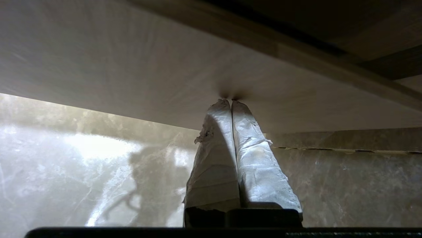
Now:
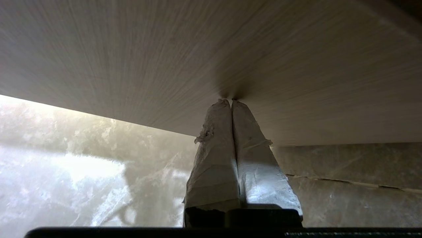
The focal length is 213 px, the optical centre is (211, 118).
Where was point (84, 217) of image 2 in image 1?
[95, 191]
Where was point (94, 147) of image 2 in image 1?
[102, 128]
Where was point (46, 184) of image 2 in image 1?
[60, 161]
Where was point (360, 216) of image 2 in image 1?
[339, 178]
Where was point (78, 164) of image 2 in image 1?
[88, 143]
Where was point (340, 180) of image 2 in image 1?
[324, 149]
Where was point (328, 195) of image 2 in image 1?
[314, 162]
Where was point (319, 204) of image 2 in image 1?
[306, 170]
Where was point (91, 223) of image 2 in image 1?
[102, 197]
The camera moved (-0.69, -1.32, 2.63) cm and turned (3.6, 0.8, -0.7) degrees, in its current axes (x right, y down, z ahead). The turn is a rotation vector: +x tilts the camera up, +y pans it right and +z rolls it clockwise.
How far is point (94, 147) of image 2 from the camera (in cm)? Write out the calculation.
Match in image 1: (102, 128)
Lens distortion: small
With the camera's turn undone = (102, 128) rotated by (-3.6, -0.8, 0.7) degrees = (97, 140)
Parallax in y = 140 - 147 = -7 px, too small to triangulate
Depth by eye ≈ 43.7 cm
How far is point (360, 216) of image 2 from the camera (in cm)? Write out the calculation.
Match in image 1: (339, 178)
Lens distortion: small
With the camera's turn undone = (339, 178) rotated by (-3.6, -0.8, 0.7) degrees = (337, 194)
Parallax in x = 337 - 360 = -23 px
Pixels from centre = 337 - 211 = 126 px
Depth = (focal length × move right - pixels from centre × move ahead) / parallax = (213 × (-0.69) - 126 × 2.63) / (-23) = (-146.97 - 331.38) / (-23) = -478.35 / (-23) = 20.8 cm
